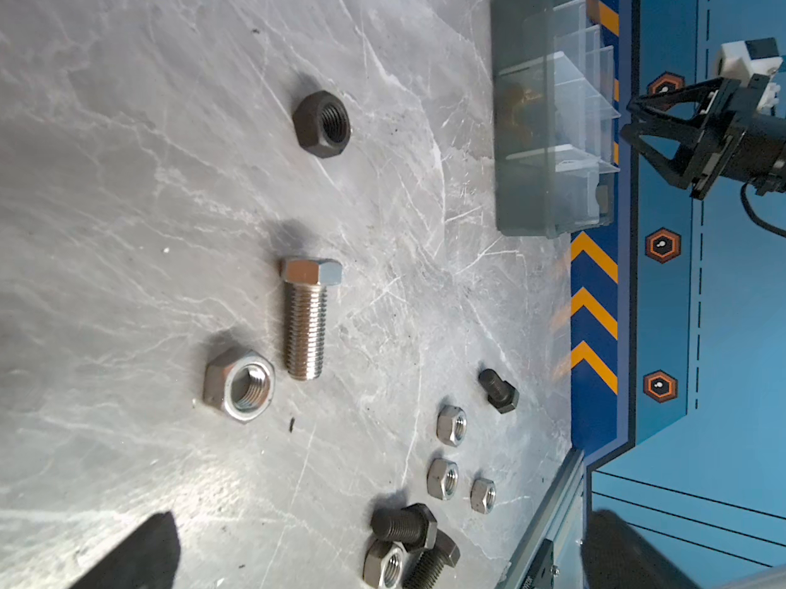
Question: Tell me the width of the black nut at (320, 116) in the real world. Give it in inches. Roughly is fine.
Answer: 1 inch.

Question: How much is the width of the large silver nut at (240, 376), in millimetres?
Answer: 28 millimetres.

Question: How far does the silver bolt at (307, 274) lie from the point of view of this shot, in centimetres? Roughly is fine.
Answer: 17 centimetres.

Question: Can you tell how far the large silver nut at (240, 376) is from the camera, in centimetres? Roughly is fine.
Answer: 16 centimetres.

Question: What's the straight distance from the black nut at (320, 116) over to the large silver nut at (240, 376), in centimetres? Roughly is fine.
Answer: 11 centimetres.

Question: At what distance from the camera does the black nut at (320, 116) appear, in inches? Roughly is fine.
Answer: 7 inches.

